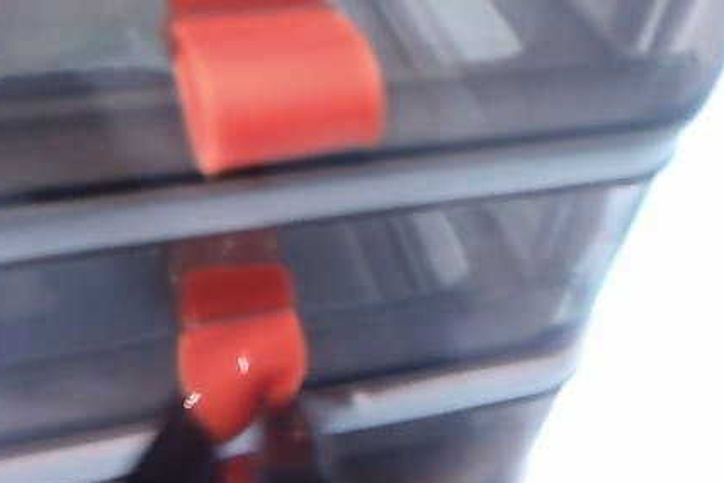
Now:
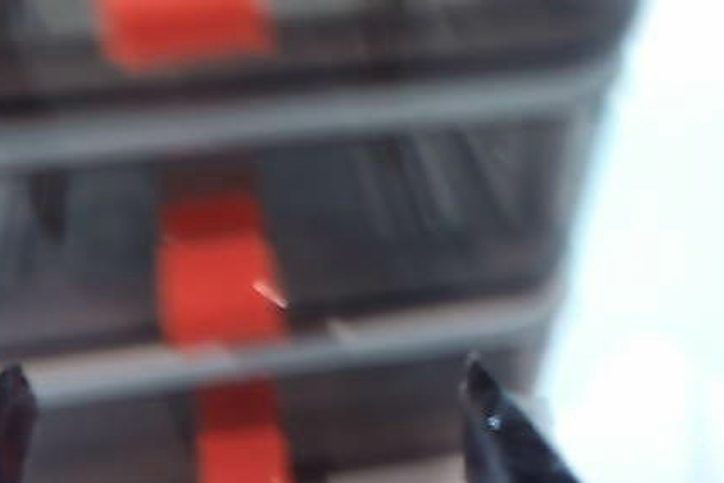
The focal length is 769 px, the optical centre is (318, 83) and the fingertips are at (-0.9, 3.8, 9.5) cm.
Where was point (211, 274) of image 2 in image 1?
[245, 363]
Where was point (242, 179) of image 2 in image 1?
[266, 250]
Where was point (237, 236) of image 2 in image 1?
[271, 317]
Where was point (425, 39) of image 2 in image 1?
[494, 111]
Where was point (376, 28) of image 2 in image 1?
[435, 97]
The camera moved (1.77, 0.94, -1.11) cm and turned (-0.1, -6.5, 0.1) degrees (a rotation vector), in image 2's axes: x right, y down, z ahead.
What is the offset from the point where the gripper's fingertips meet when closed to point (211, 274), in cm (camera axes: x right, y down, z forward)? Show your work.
Match in image 1: (245, 363)
Lens distortion: small
Corrected for the turn = (245, 363) rotated by (0.1, 6.5, -0.1) degrees = (333, 360)
Parallax in x = 333 - 211 = 122 px
Pixels from centre = 333 - 318 = 15 px
Depth = (focal length * move right - pixels from centre * move ahead) / parallax = (769 * 1.77 - 15 * (-1.11)) / 122 = (1361.13 - (-16.65)) / 122 = 1377.78 / 122 = 11.3 cm
Right of the camera = (x - centre x) * depth / focal length = (211 - 318) * 11.3 / 769 = -1.6 cm
Down from the camera = (y - centre y) * depth / focal length = (274 - 83) * 11.3 / 769 = 2.8 cm
From the fingertips = (right, down, depth) - fingertips = (-1.6, 2.8, 11.3) - (-0.9, 3.8, 9.5) = (-0.7, -1.0, 1.8) cm
Between the fingers? no
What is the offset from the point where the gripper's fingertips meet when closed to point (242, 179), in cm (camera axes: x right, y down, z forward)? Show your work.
Match in image 1: (266, 250)
Lens distortion: small
Corrected for the turn = (266, 250) rotated by (0.1, 6.5, -0.1) degrees = (354, 248)
Parallax in x = 354 - 242 = 112 px
Pixels from centre = 354 - 318 = 36 px
Depth = (focal length * move right - pixels from centre * move ahead) / parallax = (769 * 1.77 - 36 * (-1.11)) / 112 = (1361.13 - (-39.96)) / 112 = 1401.09 / 112 = 12.5 cm
Right of the camera = (x - centre x) * depth / focal length = (242 - 318) * 12.5 / 769 = -1.2 cm
Down from the camera = (y - centre y) * depth / focal length = (179 - 83) * 12.5 / 769 = 1.6 cm
From the fingertips = (right, down, depth) - fingertips = (-1.2, 1.6, 12.5) - (-0.9, 3.8, 9.5) = (-0.3, -2.2, 3.0) cm
Between the fingers? no
